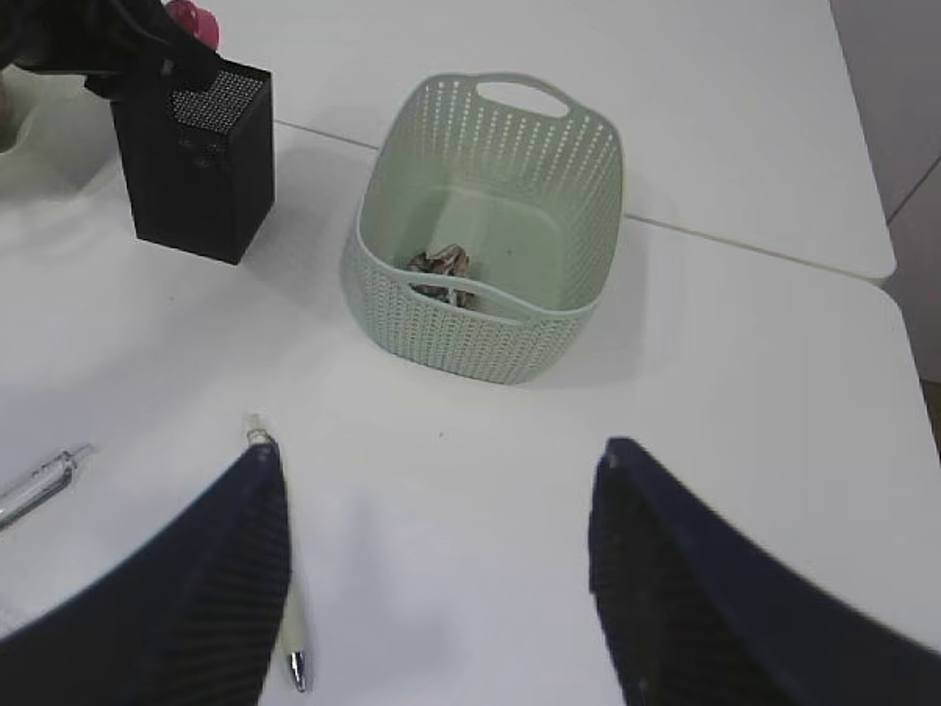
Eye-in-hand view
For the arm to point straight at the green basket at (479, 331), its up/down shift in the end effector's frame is 12.3 cm down.
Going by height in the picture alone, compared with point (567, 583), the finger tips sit higher.
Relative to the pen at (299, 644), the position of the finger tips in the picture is higher.
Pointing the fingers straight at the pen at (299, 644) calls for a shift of 6.2 cm to the left and 22.3 cm down.
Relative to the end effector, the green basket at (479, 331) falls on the right.
